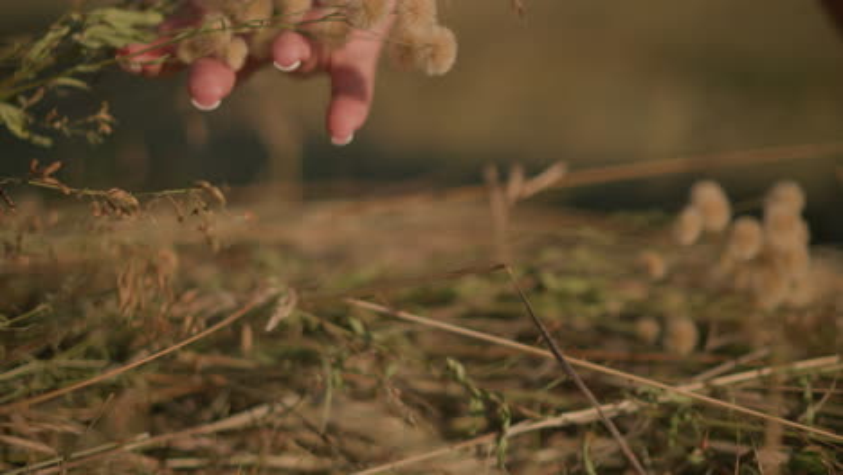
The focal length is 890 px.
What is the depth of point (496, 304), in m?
0.404
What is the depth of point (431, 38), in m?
0.261
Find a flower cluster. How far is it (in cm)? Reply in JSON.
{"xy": [755, 241], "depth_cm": 35.4}
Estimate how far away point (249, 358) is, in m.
0.332
